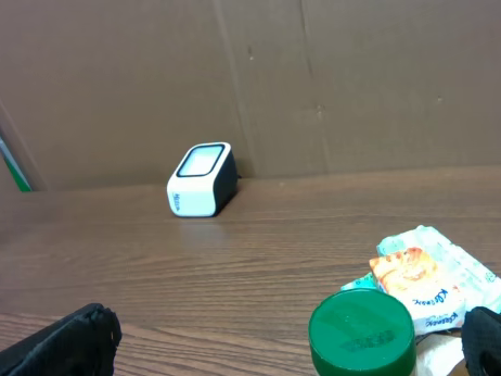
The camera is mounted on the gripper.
fingertip-to-jar @ 362,333 lateral offset (cm; use signs: + is right) ... 4
tool tip to the jar @ 362,333 along axis (cm) ... 9
